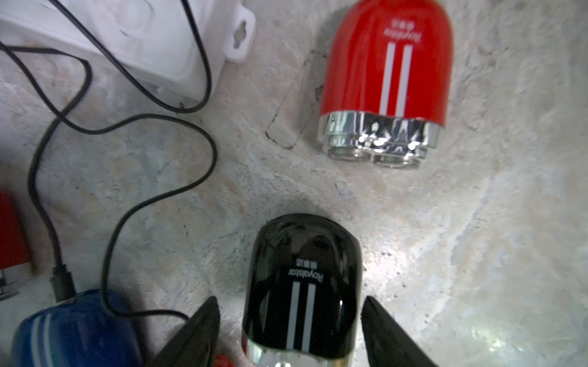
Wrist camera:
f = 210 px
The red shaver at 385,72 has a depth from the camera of 8.6 centimeters.
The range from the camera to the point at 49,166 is 13.1 centimeters.
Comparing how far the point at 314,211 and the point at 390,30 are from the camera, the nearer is the point at 390,30.
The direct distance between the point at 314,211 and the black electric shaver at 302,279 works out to 4.4 centimeters.
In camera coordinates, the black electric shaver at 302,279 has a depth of 8.4 centimeters.
